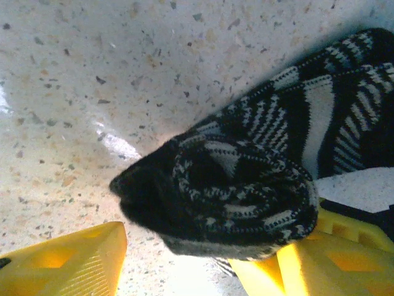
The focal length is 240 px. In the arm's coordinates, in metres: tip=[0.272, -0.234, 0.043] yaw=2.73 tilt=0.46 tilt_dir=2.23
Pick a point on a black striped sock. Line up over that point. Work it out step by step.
Black striped sock: pixel (246, 185)
Spot straight below the gripper: (173, 178)
Offset right in the picture ≈ 0.014 m
Offset up in the picture ≈ 0.027 m, ignoring height (the point only appears below the landing spot because of the viewpoint)
Picture right, in the arm's axes = (cos(yaw), sin(yaw)) = (cos(2.73), sin(2.73)) = (-0.916, 0.400)
Picture up, in the arm's axes = (-sin(yaw), cos(yaw)) = (-0.400, -0.916)
Move = offset right × picture right + offset up × picture up = 0.014 × (-0.916, 0.400) + 0.027 × (-0.400, -0.916) = (-0.024, -0.019) m
Target = tip + move = (0.272, -0.234) + (-0.024, -0.019) = (0.248, -0.253) m
Distance to move = √((-0.024)² + (-0.019)²) = 0.031 m
Lined up already (within 0.02 m)? 0.031 ≥ 0.02, so no
